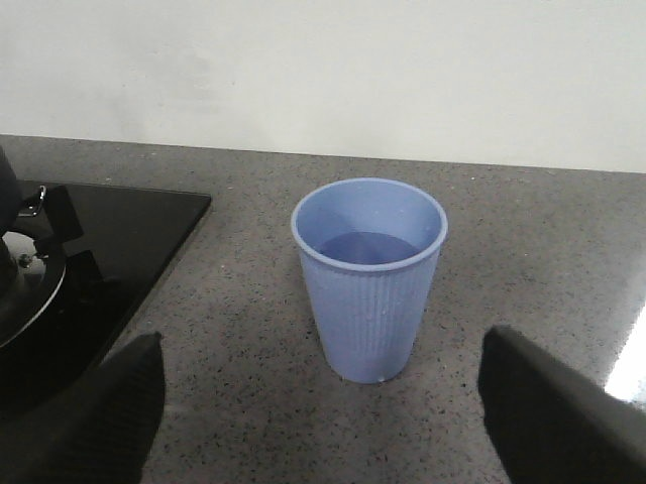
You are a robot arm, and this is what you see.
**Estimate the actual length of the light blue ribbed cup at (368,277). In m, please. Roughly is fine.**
0.12

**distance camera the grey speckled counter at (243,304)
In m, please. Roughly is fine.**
0.37

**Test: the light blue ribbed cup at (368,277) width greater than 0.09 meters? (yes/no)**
no

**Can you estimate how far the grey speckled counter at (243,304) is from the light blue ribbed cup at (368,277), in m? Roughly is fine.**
0.16

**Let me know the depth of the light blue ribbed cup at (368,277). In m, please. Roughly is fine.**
0.23

